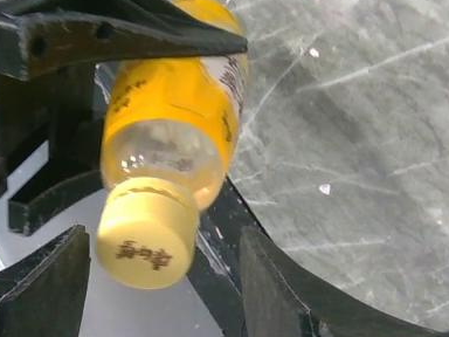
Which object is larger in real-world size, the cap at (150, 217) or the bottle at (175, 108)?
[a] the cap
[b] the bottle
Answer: [b]
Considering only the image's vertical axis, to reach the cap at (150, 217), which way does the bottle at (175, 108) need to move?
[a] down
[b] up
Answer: [a]
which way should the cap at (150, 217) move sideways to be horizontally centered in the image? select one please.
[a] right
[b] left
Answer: [a]
